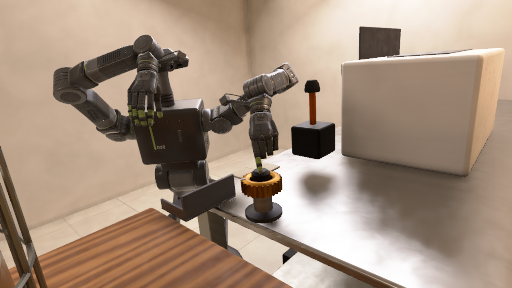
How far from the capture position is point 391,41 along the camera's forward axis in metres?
1.54

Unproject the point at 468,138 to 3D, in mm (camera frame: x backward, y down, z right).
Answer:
(-939, -18, 685)

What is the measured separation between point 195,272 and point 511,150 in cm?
132.3

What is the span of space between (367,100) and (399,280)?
28.58 inches

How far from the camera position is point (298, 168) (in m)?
1.18

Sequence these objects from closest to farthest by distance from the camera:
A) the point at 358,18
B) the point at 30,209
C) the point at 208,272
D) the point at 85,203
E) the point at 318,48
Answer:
1. the point at 208,272
2. the point at 30,209
3. the point at 85,203
4. the point at 358,18
5. the point at 318,48

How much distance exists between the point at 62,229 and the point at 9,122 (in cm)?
99.3

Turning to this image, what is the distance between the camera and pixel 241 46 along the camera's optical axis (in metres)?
4.12

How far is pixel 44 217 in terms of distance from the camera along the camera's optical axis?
8.691 feet

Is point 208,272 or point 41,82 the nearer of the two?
point 208,272

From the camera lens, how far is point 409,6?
9.040 ft

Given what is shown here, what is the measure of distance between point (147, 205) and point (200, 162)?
1.76m

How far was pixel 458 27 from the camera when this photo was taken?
2.55m

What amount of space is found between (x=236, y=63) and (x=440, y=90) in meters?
3.39

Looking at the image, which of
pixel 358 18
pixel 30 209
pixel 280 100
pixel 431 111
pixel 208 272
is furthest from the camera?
pixel 280 100

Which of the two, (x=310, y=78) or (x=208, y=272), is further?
(x=310, y=78)

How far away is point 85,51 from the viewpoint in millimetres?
2710

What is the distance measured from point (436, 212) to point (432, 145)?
0.31 meters

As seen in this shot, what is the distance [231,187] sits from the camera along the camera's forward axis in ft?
3.13

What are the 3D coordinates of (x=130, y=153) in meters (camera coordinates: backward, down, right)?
(-3.152, 0.103, -1.358)

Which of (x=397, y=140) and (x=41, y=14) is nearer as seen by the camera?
(x=397, y=140)

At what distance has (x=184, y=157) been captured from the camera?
1.28m

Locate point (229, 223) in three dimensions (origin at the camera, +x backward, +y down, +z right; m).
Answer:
(-2.435, 0.665, -0.222)
